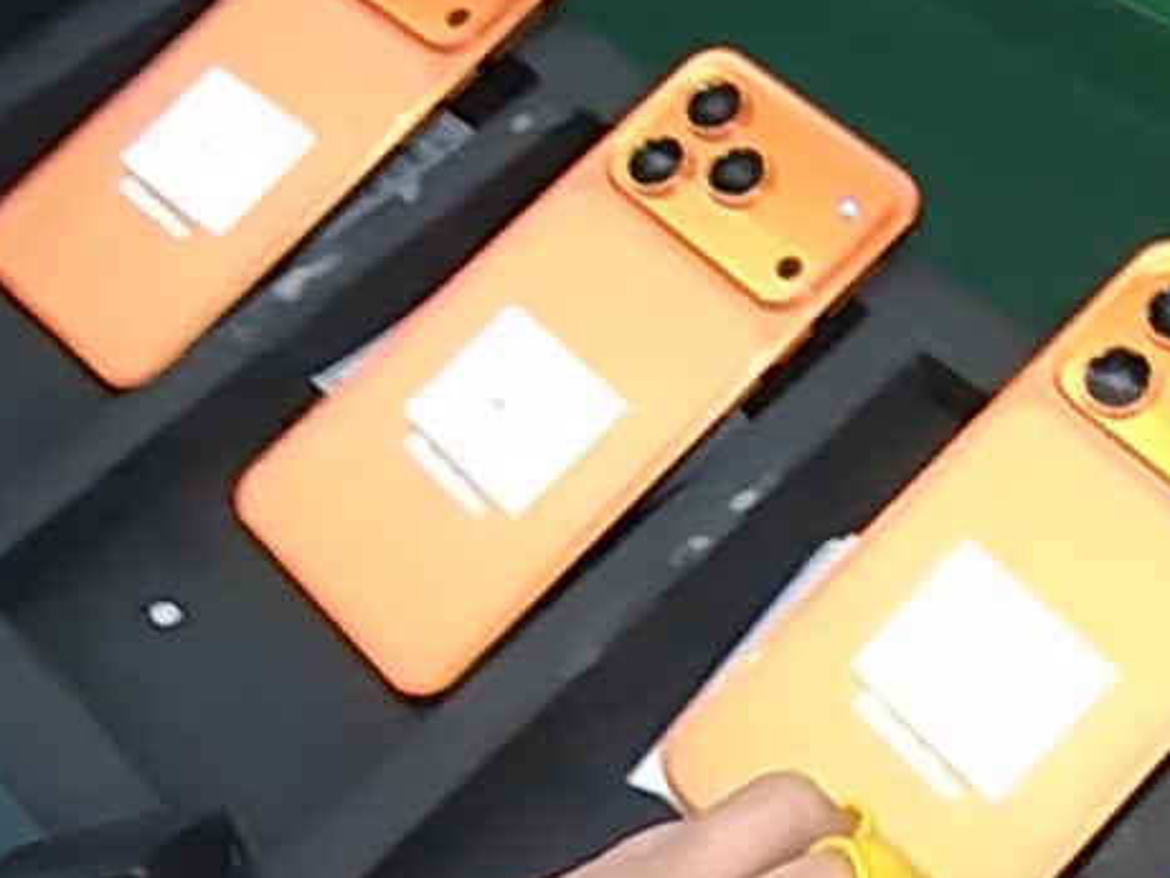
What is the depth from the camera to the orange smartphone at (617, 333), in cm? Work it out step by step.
Edge pixels: (318, 607), (825, 113)
Physical size across the view ~ 16.7 cm
Apparent size = sqrt((825 - 318)**2 + (607 - 113)**2) = 708 px
Focal length ~ 1720 px
Distance from the camera = focal length * physical size / apparent size = 1720 * 16.7 / 708 = 40.6 cm
